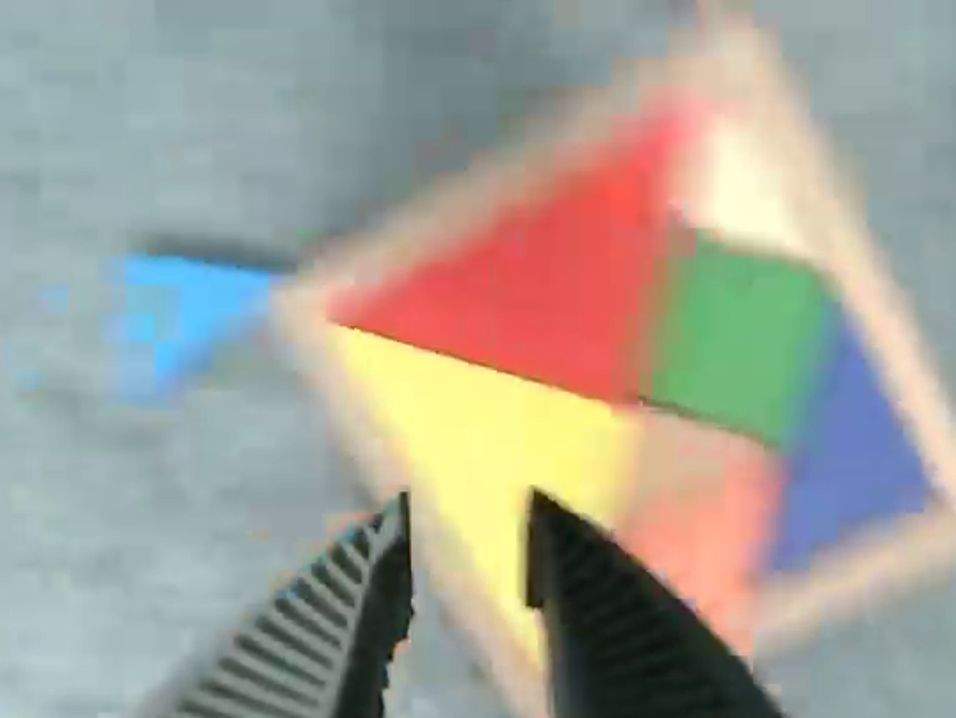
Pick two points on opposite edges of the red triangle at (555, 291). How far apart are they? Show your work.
Actual size ≈ 4.7 cm
Opposite edges: (506, 209), (620, 400)
Size in pixels = √((620 - 506)² + (400 - 209)²) = 222 px
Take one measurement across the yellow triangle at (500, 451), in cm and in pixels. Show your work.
Actual size ≈ 3.9 cm
Opposite edges: (433, 498), (578, 398)
Size in pixels = √((578 - 433)² + (498 - 398)²) = 176 px
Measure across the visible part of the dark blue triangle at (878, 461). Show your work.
Actual size ≈ 3.0 cm
Opposite edges: (801, 438), (927, 477)
Size in pixels = √((927 - 801)² + (477 - 438)²) = 132 px
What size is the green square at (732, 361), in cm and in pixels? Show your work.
Actual size ≈ 3.5 cm
Opposite edges: (715, 423), (761, 256)
Size in pixels = √((761 - 715)² + (423 - 256)²) = 173 px
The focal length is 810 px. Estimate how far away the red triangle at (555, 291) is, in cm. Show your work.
Depth = focal length × actual size / size in pixels = 810 × 4.7 / 222 = 17.1 cm
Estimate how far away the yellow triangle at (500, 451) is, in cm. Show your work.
Depth = focal length × actual size / size in pixels = 810 × 3.9 / 176 = 17.9 cm
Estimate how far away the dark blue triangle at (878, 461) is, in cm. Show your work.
Depth = focal length × actual size / size in pixels = 810 × 3.0 / 132 = 18.4 cm
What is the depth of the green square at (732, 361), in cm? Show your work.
Depth = focal length × actual size / size in pixels = 810 × 3.5 / 173 = 16.4 cm
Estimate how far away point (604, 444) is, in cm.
17.8
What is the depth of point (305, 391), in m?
0.185
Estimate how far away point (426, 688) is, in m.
0.200
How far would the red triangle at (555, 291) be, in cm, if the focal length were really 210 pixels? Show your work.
Depth = focal length × actual size / size in pixels = 210 × 4.7 / 222 = 4.4 cm
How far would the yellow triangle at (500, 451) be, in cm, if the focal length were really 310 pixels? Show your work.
Depth = focal length × actual size / size in pixels = 310 × 3.9 / 176 = 6.9 cm
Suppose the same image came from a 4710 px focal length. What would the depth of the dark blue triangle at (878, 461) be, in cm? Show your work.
Depth = focal length × actual size / size in pixels = 4710 × 3.0 / 132 = 107.0 cm
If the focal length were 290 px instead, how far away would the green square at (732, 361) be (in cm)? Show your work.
Depth = focal length × actual size / size in pixels = 290 × 3.5 / 173 = 5.9 cm
